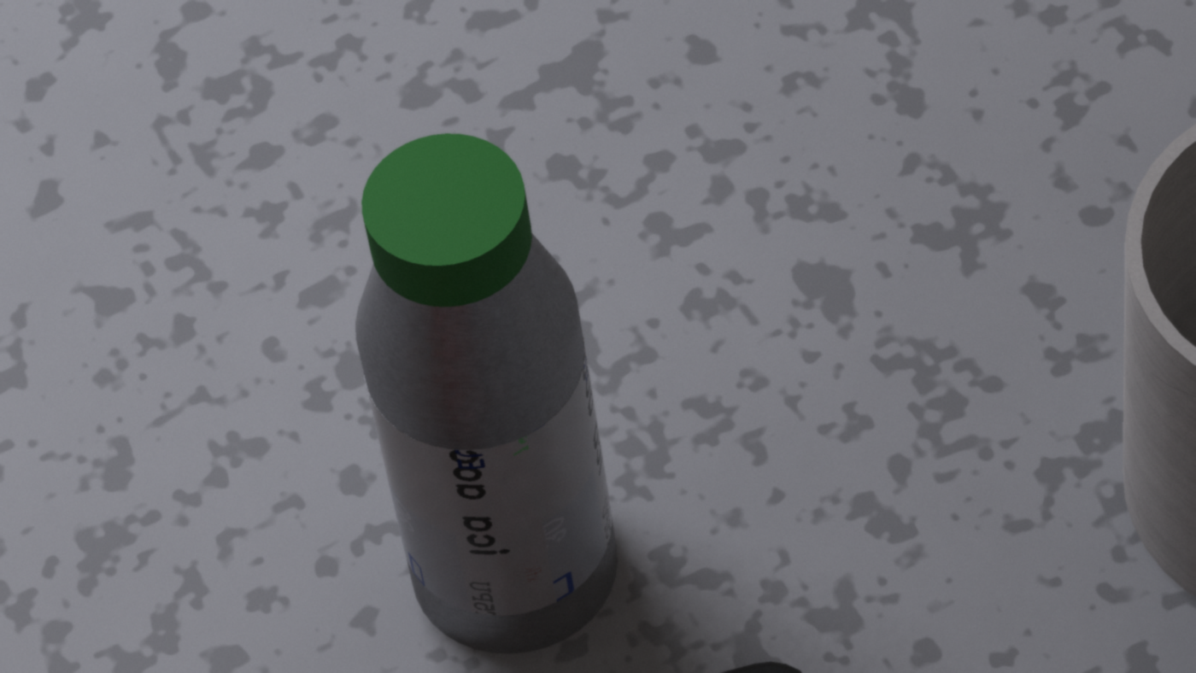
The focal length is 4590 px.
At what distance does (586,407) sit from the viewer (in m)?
0.88

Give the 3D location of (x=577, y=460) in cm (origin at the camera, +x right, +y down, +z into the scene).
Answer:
(-0.4, 2.4, 88.6)

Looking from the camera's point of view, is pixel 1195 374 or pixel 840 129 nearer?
pixel 1195 374

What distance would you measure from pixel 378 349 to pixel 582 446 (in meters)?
0.05

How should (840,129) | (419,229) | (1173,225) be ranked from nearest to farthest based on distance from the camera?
(419,229)
(1173,225)
(840,129)

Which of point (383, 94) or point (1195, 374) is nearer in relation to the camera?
point (1195, 374)

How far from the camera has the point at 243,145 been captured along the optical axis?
3.304 ft

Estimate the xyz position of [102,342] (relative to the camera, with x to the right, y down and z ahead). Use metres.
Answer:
(-0.106, 0.001, 0.980)

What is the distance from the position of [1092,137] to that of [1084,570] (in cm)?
11.0

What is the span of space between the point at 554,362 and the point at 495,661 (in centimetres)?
9.2

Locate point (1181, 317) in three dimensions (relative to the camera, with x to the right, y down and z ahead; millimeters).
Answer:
(118, -4, 930)

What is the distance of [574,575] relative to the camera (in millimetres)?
912

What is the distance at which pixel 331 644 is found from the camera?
3.057 ft

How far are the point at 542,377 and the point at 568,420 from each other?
0.02 m

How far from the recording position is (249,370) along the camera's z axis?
0.97 m

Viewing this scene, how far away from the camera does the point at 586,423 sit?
88.5cm

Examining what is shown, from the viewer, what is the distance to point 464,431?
33.87 inches

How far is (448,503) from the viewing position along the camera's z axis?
2.896 ft

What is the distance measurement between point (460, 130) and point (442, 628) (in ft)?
0.42

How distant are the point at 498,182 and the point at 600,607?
126 mm

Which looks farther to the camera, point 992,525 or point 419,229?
point 992,525

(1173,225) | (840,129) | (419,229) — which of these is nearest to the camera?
(419,229)

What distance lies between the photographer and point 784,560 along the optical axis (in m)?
0.93
